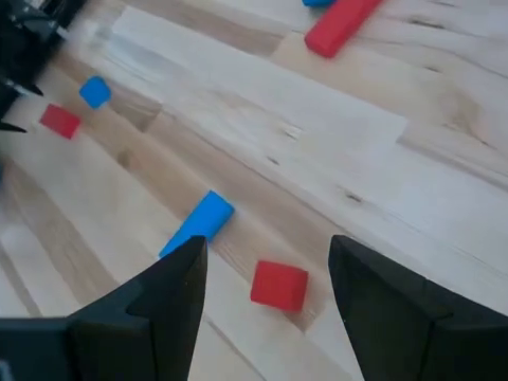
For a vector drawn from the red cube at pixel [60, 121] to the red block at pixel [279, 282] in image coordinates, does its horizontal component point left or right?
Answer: right
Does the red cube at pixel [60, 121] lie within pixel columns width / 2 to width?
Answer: no
